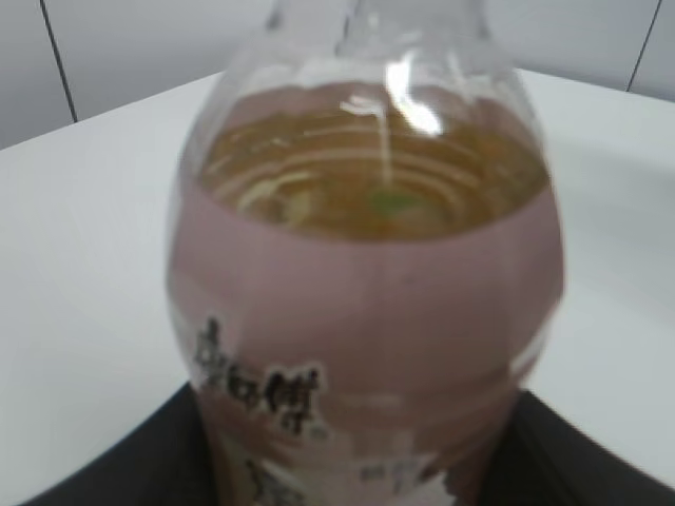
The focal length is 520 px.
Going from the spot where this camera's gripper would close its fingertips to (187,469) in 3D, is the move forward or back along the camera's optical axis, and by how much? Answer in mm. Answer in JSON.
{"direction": "back", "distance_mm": 38}

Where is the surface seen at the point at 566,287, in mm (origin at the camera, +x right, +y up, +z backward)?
(123, -28, -280)

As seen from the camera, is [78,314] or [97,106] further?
[97,106]

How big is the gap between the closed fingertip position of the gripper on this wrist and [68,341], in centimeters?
17.0

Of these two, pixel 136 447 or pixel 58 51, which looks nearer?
pixel 136 447

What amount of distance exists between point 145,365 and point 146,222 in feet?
0.359

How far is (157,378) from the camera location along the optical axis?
0.221 meters

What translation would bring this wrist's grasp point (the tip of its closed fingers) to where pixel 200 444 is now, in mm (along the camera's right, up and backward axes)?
(-26, 0, 32)

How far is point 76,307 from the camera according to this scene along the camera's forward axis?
25.2 centimetres

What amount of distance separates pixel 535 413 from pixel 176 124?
15.16 inches

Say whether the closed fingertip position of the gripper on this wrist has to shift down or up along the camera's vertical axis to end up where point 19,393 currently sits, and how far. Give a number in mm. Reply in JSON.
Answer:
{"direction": "down", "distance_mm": 29}

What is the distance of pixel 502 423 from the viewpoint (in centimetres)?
9.1

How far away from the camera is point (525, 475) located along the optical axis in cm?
8.0

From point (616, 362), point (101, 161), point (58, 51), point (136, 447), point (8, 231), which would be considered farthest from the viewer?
point (58, 51)

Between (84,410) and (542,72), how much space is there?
1.702 ft

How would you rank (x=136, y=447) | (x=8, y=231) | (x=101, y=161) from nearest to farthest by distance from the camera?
(x=136, y=447) → (x=8, y=231) → (x=101, y=161)

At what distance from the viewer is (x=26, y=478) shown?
0.607ft

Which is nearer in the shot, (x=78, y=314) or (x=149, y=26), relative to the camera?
(x=78, y=314)

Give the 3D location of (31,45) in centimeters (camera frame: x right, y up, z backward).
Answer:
(-24.9, 15.4, -42.5)

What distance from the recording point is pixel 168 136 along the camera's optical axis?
402 mm

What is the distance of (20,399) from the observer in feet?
0.691

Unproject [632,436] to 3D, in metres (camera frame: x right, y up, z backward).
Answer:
(0.117, -0.080, -0.208)

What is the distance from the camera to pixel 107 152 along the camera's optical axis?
0.376 m

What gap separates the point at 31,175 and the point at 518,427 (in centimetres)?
35.6

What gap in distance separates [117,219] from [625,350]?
0.281 metres

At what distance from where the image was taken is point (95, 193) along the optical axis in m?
0.332

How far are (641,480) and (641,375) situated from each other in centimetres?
19.0
